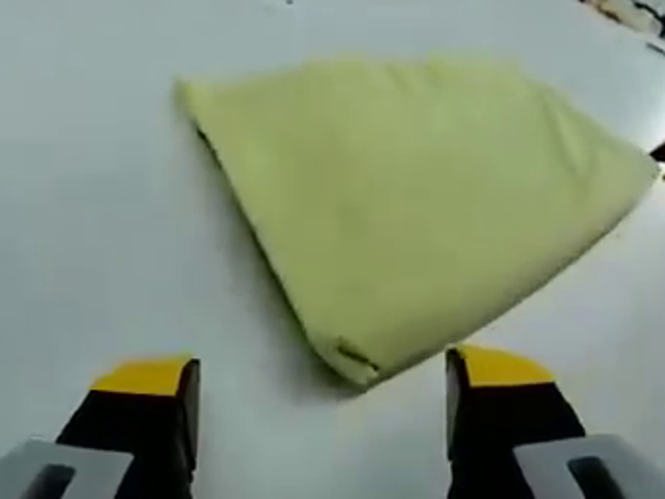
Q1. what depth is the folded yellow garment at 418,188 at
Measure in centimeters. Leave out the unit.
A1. 22.0

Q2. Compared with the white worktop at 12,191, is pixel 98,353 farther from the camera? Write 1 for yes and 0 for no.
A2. 0

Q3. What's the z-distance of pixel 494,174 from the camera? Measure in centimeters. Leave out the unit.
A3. 24.6

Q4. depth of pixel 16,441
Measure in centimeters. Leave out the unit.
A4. 10.2

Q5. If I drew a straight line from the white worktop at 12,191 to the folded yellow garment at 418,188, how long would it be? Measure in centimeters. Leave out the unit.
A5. 21.7

